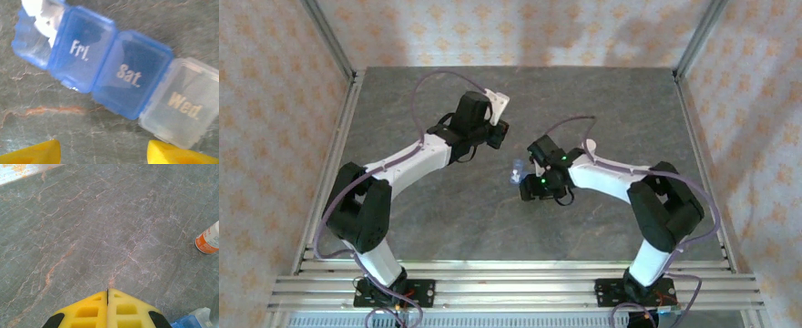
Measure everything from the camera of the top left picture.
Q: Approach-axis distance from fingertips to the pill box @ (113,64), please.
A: 5mm.
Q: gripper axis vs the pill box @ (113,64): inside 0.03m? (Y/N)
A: N.
